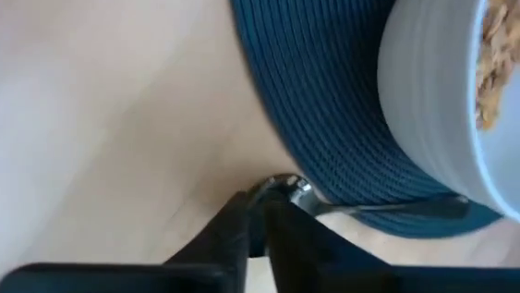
Operator: How should I move — left/right, up/down — so the gripper aims at the white bowl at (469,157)?
a. 8.1 centimeters to the right; 1.5 centimeters up b. 8.1 centimeters to the left; 1.5 centimeters up
Robot: a. 8.1 centimeters to the right; 1.5 centimeters up
Operator: What advance is still needed to bring the fingertips level with the white bowl?
Robot: 0.8 centimeters
